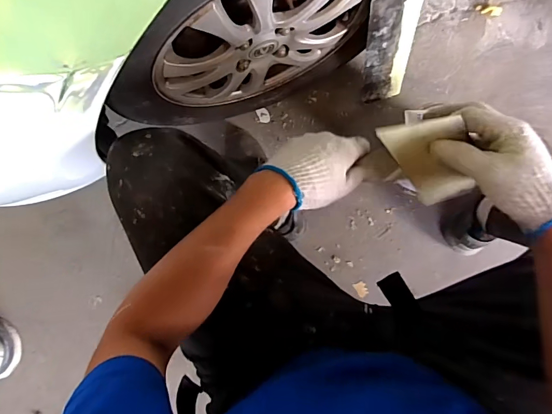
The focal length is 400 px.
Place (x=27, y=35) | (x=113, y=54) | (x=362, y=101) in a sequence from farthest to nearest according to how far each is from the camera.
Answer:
(x=362, y=101) → (x=113, y=54) → (x=27, y=35)

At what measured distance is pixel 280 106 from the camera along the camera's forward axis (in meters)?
0.907

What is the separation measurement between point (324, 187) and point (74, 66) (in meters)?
0.265

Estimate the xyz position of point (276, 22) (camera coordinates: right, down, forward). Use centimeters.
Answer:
(-0.1, -27.6, 57.8)

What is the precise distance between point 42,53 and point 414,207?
0.760 meters

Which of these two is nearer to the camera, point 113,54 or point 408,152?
point 113,54

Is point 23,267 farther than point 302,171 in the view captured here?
Yes

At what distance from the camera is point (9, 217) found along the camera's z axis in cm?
89.8

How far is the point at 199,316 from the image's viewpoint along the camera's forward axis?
16.11 inches

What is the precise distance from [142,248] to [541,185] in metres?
0.403

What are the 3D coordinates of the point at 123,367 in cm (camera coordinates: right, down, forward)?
(-13.1, 13.6, 33.5)

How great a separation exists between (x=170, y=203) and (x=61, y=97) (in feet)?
0.500

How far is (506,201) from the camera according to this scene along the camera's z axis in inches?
14.96

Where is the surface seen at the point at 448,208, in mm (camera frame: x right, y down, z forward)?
(346, 0, 841)

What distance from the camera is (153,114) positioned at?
69.0 centimetres

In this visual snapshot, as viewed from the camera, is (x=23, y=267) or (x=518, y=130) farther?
(x=23, y=267)

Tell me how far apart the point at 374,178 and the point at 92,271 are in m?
0.696

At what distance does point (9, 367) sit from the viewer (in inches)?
35.27

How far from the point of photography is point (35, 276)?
0.924m

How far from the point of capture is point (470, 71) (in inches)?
33.83

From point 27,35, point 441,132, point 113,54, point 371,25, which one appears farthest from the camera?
point 371,25

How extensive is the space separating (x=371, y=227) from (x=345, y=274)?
0.117 meters

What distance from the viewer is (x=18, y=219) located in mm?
902
